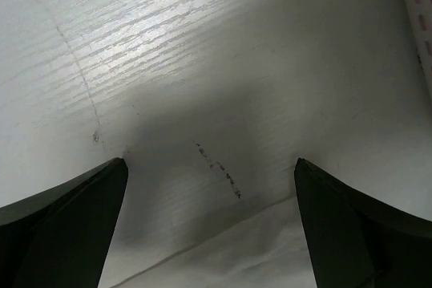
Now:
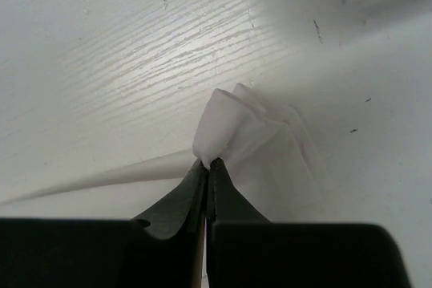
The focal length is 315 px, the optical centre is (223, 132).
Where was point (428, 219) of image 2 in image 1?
out of view
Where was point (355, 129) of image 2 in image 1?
out of view
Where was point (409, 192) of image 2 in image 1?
out of view
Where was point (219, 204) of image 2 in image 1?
on the gripper
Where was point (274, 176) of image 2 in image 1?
out of view
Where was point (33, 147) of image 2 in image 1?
out of view
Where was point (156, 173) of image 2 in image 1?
out of view
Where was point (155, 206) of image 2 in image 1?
on the gripper
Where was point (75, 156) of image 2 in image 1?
out of view
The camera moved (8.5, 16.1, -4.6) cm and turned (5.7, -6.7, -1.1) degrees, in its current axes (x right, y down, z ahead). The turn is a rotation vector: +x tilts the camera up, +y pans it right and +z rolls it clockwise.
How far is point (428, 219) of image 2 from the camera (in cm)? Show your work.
In image 1: out of view, so can't triangulate
Estimated depth ≈ 21.3 cm
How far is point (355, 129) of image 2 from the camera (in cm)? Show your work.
In image 1: out of view, so can't triangulate
Estimated depth ≈ 20.6 cm
